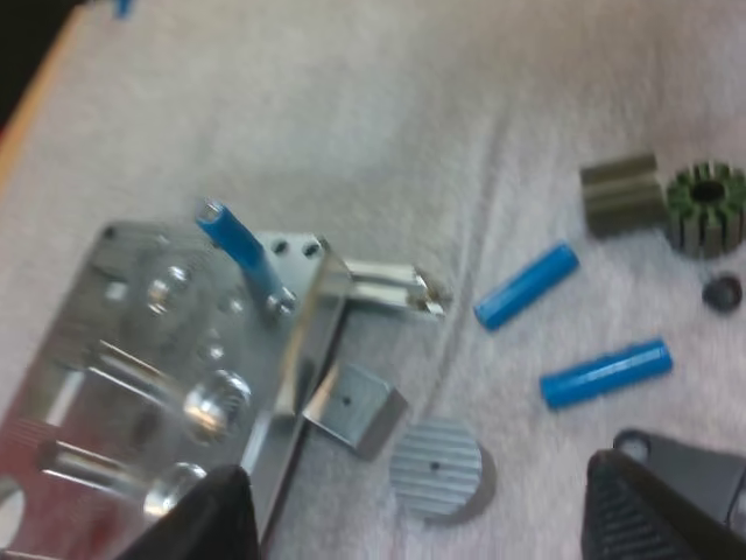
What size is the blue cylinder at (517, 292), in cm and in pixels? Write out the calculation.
True size ≈ 6.6 cm
Endpoints: (479, 321), (573, 252)
Apparent size = √((573 − 479)² + (321 − 252)²) = 117 px
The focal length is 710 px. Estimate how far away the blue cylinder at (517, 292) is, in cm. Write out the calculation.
Distance from the camera = focal length × true size ÷ apparent size = 710 × 6.6 ÷ 117 = 40.1 cm
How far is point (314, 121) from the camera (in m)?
0.552
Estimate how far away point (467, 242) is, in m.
0.448
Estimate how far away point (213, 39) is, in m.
0.653
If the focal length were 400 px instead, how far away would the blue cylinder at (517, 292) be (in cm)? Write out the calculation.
Distance from the camera = focal length × true size ÷ apparent size = 400 × 6.6 ÷ 117 = 22.6 cm
